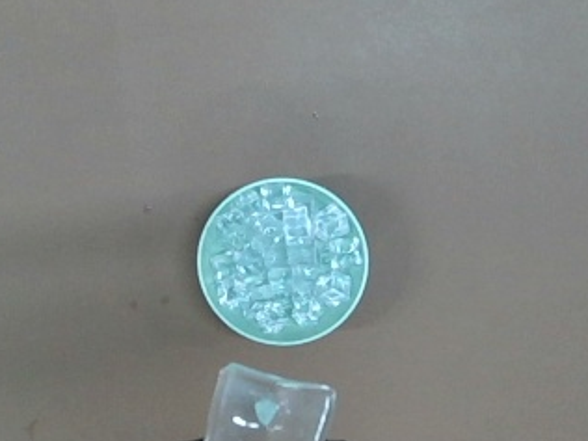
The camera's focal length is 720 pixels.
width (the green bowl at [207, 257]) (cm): 14
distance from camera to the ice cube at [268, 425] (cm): 17
